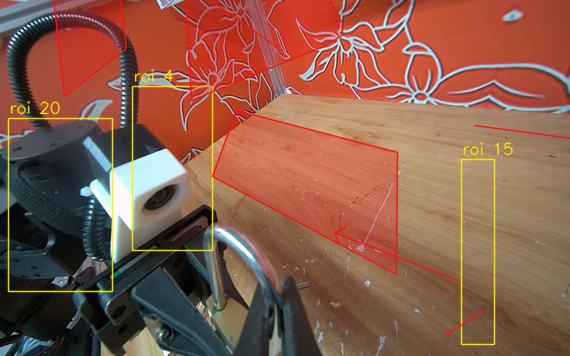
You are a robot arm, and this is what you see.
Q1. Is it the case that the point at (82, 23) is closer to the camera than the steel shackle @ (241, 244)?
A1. no

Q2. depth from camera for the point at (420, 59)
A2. about 45.3 cm

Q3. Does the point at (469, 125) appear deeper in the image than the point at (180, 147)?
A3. no

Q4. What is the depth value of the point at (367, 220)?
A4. about 31.4 cm

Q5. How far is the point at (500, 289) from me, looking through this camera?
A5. about 21.8 cm

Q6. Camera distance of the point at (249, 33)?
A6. about 70.8 cm

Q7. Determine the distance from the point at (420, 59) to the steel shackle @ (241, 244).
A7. about 55.6 cm

